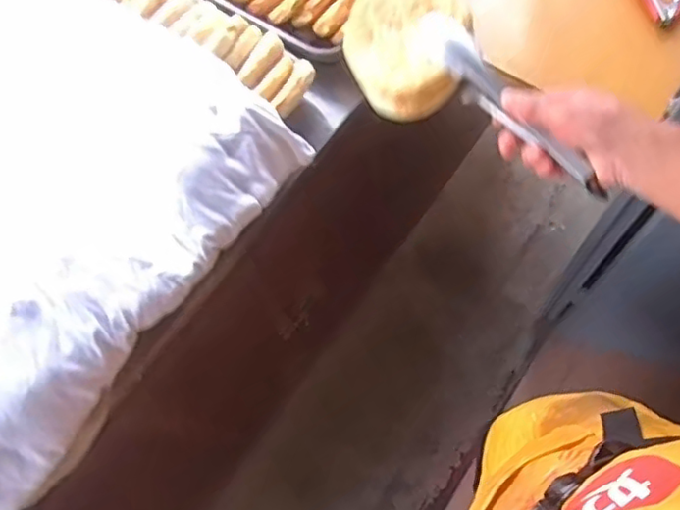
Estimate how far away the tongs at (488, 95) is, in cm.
58.1
